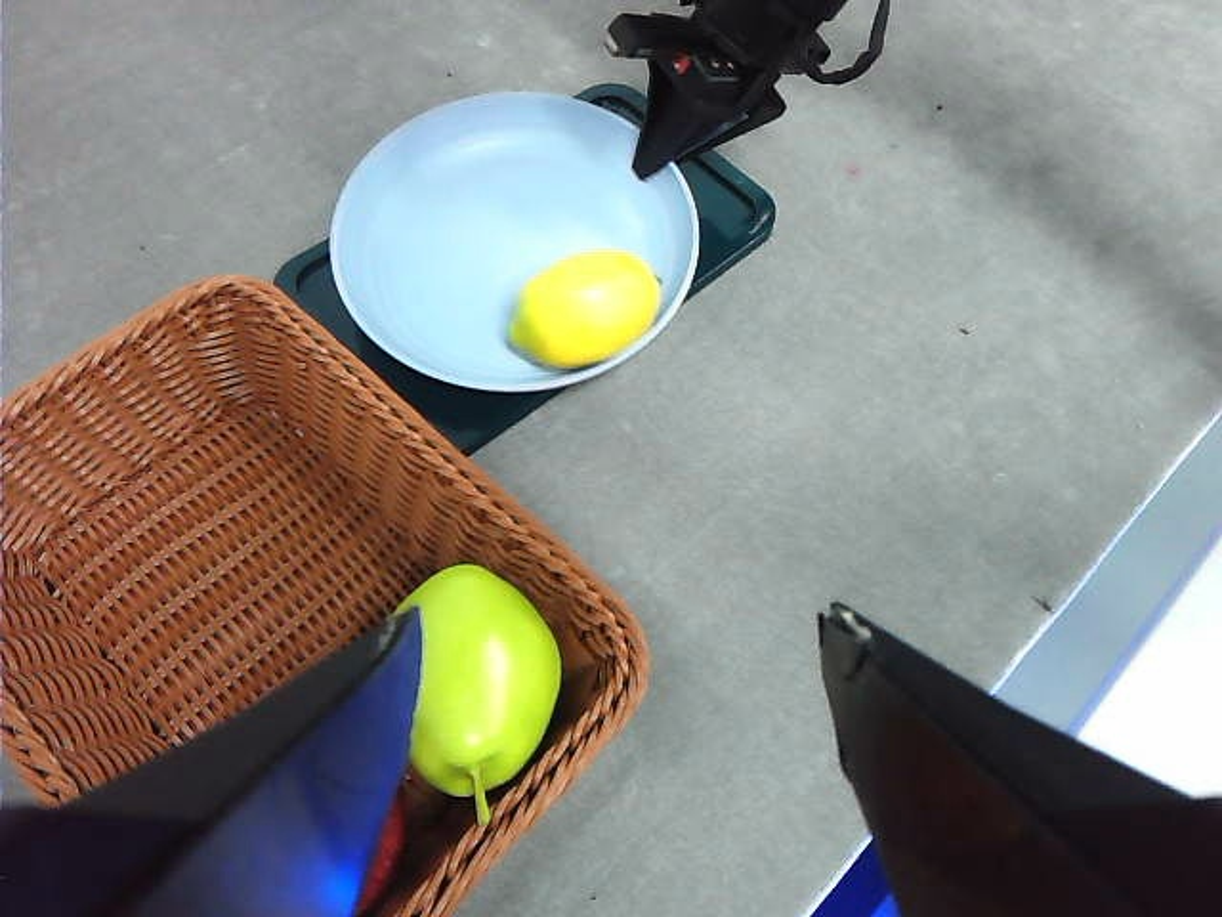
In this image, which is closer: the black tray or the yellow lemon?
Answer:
The yellow lemon
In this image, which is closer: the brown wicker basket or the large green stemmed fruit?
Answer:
The large green stemmed fruit
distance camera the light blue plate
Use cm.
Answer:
About 53.1 cm
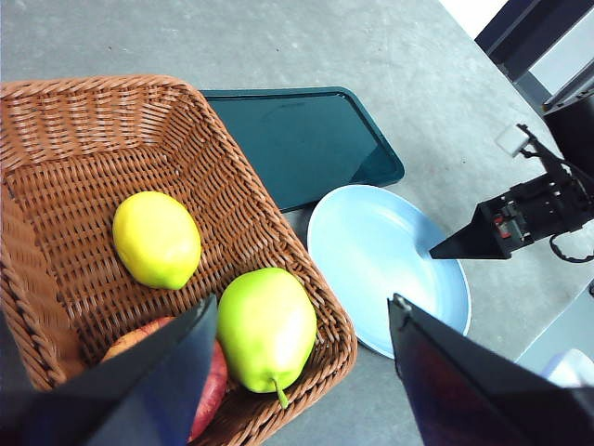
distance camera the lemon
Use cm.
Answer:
About 28.9 cm
